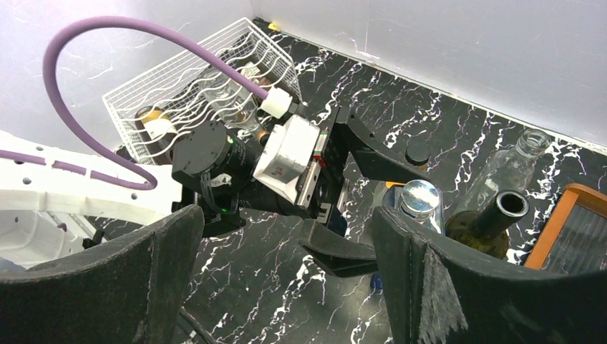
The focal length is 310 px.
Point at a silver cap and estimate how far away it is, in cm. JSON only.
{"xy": [420, 196], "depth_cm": 28.1}
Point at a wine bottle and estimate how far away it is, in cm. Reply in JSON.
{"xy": [474, 227], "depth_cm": 34.8}
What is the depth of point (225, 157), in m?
0.275
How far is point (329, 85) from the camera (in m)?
0.792
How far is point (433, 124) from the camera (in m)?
0.691
